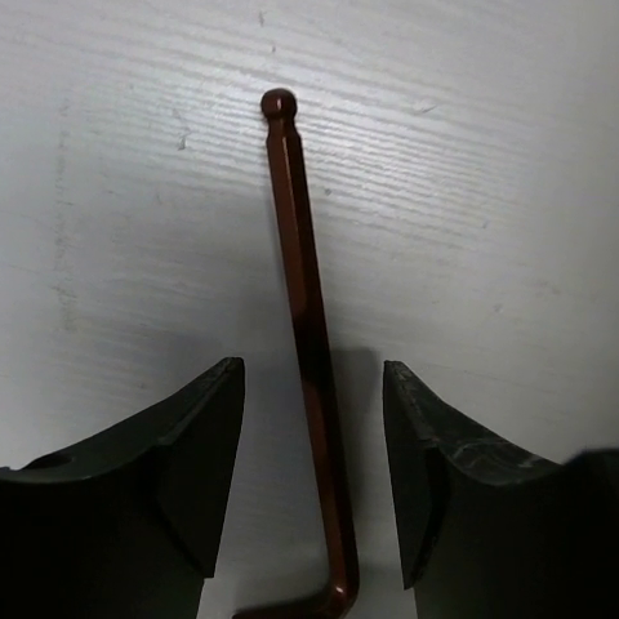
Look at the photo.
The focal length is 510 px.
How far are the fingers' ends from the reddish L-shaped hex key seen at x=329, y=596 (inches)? 3.5
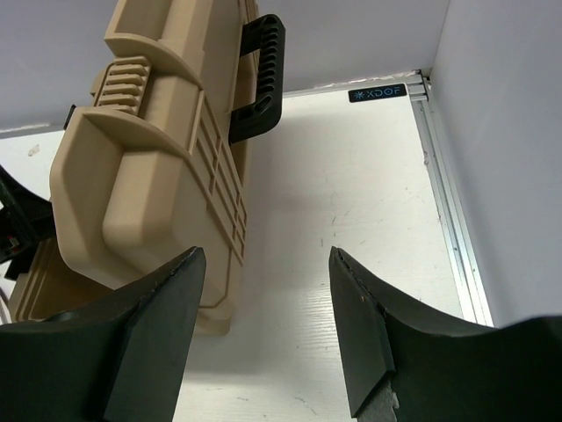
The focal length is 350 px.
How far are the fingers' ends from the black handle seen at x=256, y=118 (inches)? 5.9
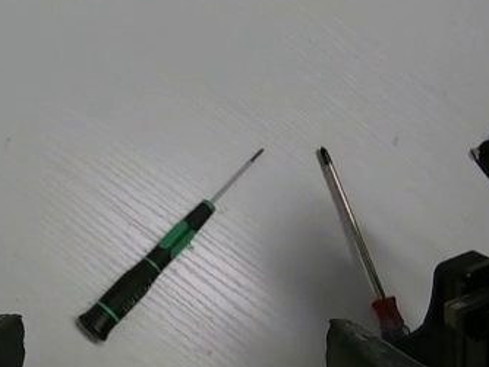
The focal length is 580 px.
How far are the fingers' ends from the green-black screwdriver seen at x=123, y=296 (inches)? 6.2
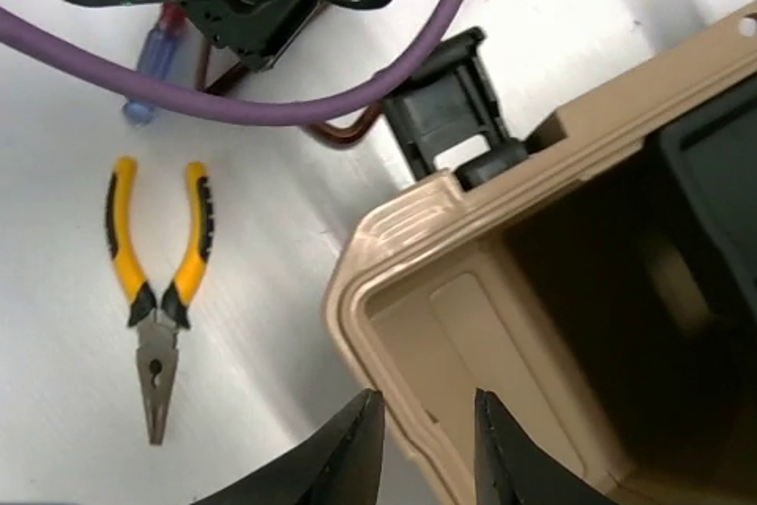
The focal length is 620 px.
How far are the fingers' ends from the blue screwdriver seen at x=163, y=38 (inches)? 12.7
